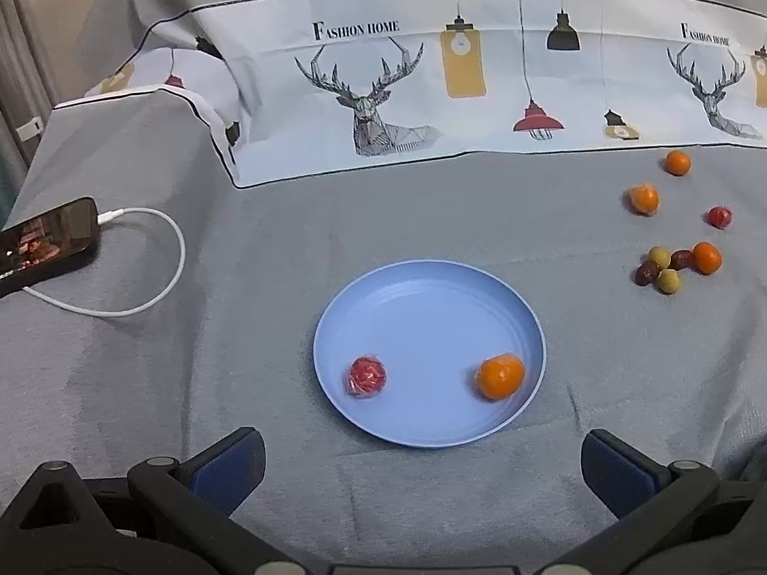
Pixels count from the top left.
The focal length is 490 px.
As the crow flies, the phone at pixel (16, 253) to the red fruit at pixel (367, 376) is 12.3 inches.
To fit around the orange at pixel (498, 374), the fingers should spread 1.6 inches.
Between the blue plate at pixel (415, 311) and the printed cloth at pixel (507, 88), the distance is 17.1 inches.
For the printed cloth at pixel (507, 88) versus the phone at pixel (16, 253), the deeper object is the printed cloth.
